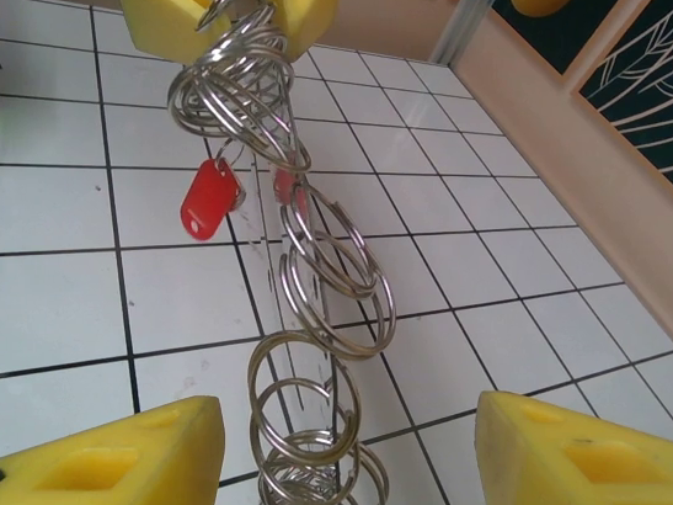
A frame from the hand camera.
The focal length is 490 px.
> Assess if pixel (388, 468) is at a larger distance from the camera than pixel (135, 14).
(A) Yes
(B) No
(A)
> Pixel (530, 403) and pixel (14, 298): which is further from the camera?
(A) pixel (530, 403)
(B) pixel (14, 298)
(B)
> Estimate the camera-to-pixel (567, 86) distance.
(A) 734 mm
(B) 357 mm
(A)
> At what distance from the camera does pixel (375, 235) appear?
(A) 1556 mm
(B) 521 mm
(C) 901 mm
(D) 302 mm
(B)
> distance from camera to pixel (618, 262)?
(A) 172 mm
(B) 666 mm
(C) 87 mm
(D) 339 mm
(B)
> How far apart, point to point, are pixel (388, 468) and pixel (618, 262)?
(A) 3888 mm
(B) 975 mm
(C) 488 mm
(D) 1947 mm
(C)
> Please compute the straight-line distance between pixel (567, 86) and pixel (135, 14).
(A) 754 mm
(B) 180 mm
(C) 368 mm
(A)
